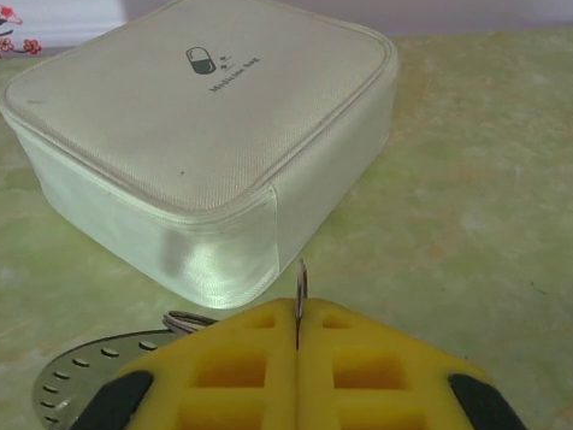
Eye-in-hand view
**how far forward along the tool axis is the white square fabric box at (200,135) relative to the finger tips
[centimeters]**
approx. 19.6cm

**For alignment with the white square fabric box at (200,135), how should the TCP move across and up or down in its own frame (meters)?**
left by 0.063m, down by 0.068m

